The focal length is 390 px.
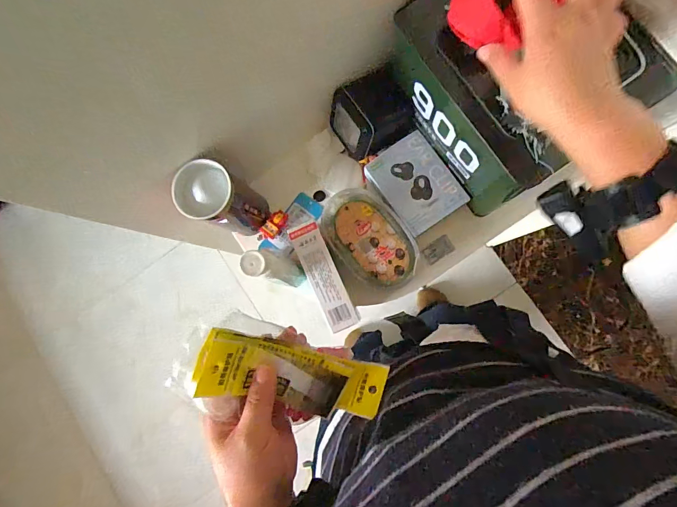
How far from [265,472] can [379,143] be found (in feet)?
1.373

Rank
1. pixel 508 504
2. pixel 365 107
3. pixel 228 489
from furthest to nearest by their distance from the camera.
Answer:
1. pixel 365 107
2. pixel 228 489
3. pixel 508 504

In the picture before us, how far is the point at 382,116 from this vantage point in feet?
1.740

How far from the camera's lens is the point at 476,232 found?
0.540m

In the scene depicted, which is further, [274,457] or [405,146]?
[405,146]

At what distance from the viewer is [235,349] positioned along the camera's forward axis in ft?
0.949

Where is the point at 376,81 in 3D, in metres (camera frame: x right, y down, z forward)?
(0.051, -0.230, 0.515)

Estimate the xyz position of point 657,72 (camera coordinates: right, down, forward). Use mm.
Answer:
(315, -178, 380)

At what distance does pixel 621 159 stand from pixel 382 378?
0.817ft

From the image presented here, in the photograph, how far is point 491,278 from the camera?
1.302 m

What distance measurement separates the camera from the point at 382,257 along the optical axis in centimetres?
51.3

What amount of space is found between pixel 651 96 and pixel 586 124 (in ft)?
0.580

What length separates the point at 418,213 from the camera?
519mm

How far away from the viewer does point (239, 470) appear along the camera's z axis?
0.927ft

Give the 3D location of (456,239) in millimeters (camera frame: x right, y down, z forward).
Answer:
(166, -20, 542)

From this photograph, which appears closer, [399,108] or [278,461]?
[278,461]

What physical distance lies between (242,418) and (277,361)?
1.86 inches

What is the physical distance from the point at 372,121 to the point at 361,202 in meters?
0.112

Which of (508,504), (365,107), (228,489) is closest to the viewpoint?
(508,504)

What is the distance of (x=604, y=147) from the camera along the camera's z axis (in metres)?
0.283

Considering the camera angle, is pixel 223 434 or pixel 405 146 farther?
pixel 405 146

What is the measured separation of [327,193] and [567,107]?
0.338 metres

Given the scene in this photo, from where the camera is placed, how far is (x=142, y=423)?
1518 mm
